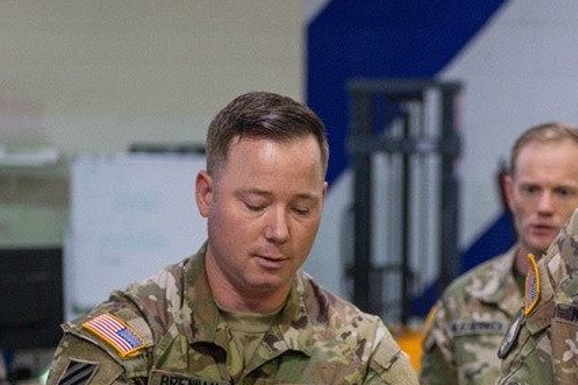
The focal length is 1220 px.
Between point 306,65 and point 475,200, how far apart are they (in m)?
1.29

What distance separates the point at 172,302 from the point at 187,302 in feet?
0.07

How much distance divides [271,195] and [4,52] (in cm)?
659

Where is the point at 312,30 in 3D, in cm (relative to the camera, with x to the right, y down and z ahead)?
(14, -94, 726)

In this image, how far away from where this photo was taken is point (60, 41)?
25.8 feet

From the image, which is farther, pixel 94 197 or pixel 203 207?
pixel 94 197

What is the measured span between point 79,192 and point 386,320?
2101 millimetres

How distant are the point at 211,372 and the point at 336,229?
545 centimetres

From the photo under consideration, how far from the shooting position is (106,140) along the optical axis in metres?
7.75

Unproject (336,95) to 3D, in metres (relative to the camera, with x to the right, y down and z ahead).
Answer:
(0.28, -0.56, 7.17)

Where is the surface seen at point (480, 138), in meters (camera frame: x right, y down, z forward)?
(1.07, -0.31, 6.80)

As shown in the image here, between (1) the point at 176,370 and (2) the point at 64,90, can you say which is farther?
(2) the point at 64,90

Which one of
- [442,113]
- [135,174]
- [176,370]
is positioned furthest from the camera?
[135,174]

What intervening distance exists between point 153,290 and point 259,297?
15cm

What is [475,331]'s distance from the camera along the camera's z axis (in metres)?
2.62

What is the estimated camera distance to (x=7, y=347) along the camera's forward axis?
188 inches

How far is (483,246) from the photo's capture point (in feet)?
22.5

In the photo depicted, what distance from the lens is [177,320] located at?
1771 mm

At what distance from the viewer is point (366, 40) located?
7.13 meters

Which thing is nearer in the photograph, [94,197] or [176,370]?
[176,370]

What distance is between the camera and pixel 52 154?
7.56 m

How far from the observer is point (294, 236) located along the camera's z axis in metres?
1.70

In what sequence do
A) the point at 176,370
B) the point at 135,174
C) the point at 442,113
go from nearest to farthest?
the point at 176,370
the point at 442,113
the point at 135,174
